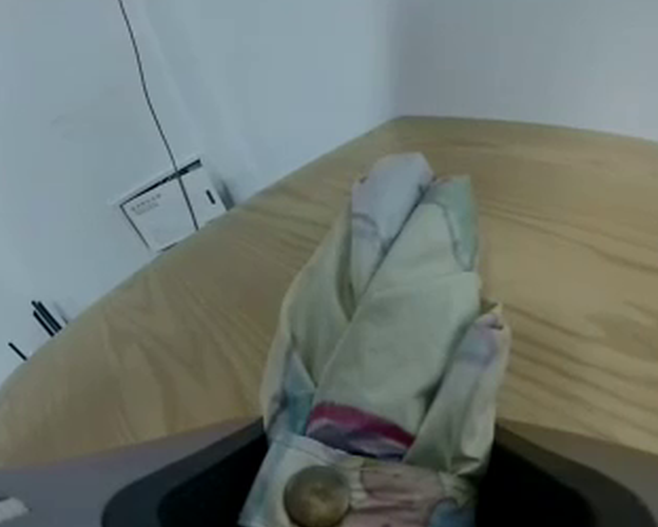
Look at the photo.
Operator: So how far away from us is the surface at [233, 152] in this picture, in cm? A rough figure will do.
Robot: Roughly 100 centimetres.
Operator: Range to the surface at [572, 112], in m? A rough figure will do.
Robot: Roughly 0.26 metres.
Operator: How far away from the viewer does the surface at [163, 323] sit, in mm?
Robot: Roughly 225 millimetres.
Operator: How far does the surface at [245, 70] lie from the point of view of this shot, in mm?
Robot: Roughly 688 millimetres.
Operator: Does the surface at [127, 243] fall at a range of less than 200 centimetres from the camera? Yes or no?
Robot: Yes.
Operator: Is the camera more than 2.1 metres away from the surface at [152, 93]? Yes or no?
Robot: No.
